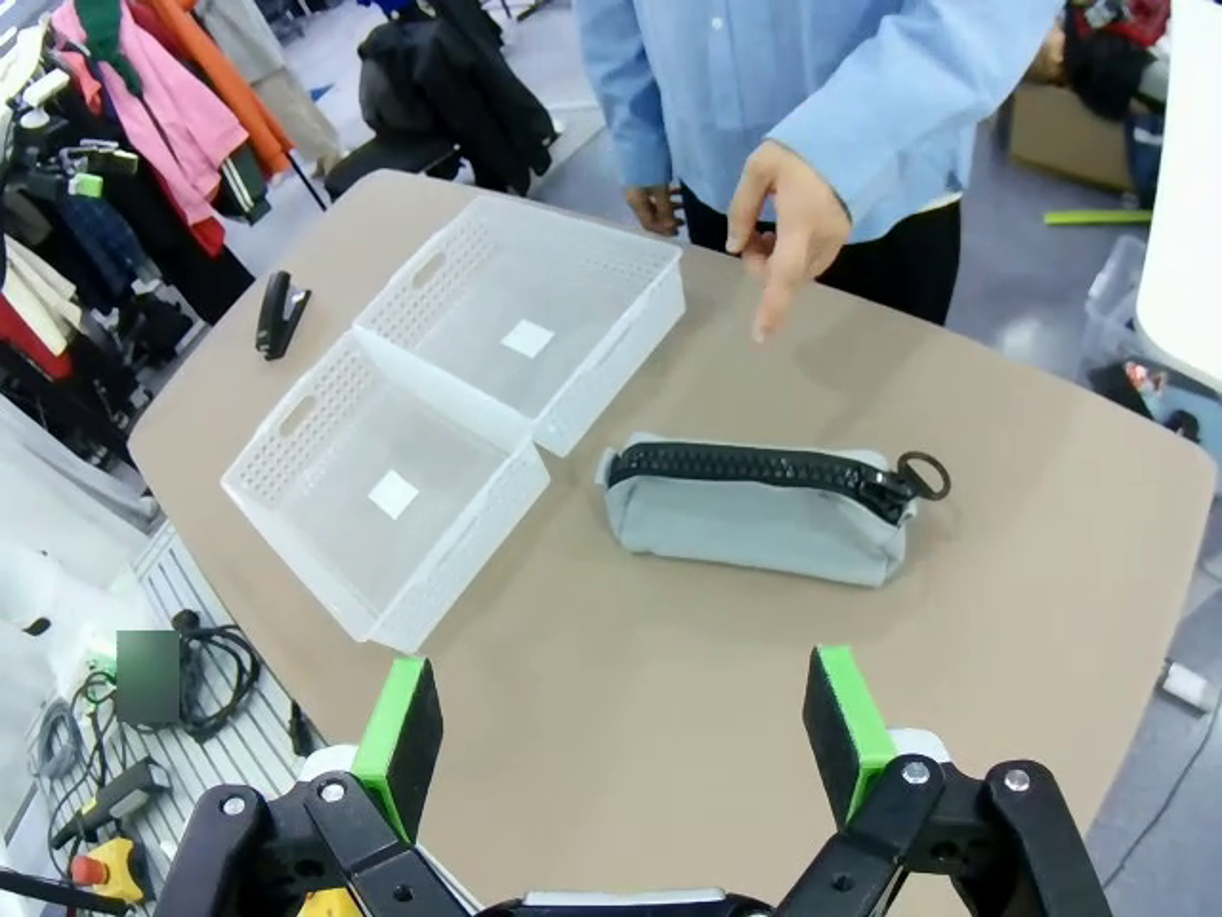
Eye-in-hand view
Question: how far is it the grey pouch at (684, 520) to the black zipper at (884, 491)
Report lengths in m. Reply in plain English.
Answer: Straight line: 0.163 meters.

Question: Can you estimate how long the grey pouch is in m? Reply in plain English.
Answer: About 0.218 meters.

Question: From the camera's point of view, is the black zipper or the grey pouch farther away? Reply in plain English.
Answer: The grey pouch is further.

